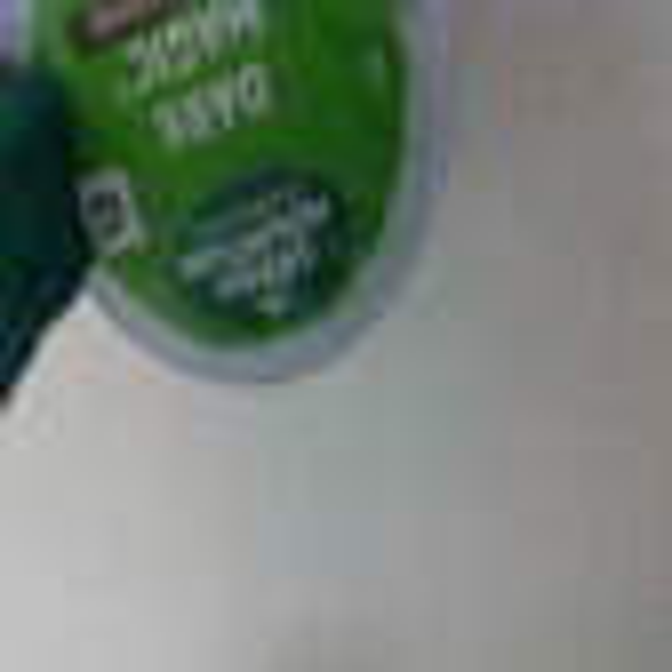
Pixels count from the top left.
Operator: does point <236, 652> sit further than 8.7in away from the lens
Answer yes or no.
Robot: Yes.
